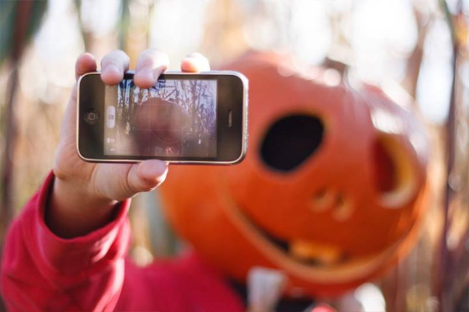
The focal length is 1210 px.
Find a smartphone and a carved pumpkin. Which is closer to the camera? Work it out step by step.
Smartphone: at (164, 119), depth ≈ 84.7 cm
Carved pumpkin: at (307, 182), depth ≈ 137.3 cm
Compare the depths: 84.7 < 137.3
Closer: smartphone
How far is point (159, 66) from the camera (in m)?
0.841
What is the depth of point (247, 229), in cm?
140.2
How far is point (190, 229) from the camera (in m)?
1.442
